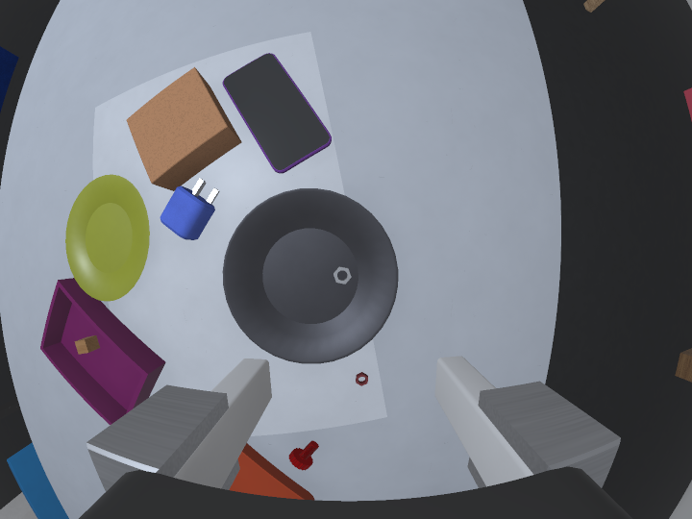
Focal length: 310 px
I want to know how far the box seen at (182,131) is from the camera.
A) 4.5 in B) 3.0 in C) 10.3 in D) 6.8 in
C
how far apart the phone seen at (276,112) and the charger seen at (188,211)
A) 3.3 in B) 9.4 in C) 5.5 in
C
Let me check the distance from the spot at pixel (324,168) to the spot at pixel (284,73).
A) 1.3 in B) 4.9 in C) 2.5 in
B
What's the distance to the spot at pixel (324,168) from the camera position?
A) 6.4 in B) 24.2 in C) 46.8 in D) 12.5 in
D
From this vantage point, how far off is the plate seen at (301,280)?
A) 5.1 in B) 12.4 in C) 19.5 in D) 8.0 in
B
is the camera less than 9 in away from the bolt seen at (303,456)
A) No B) Yes
A
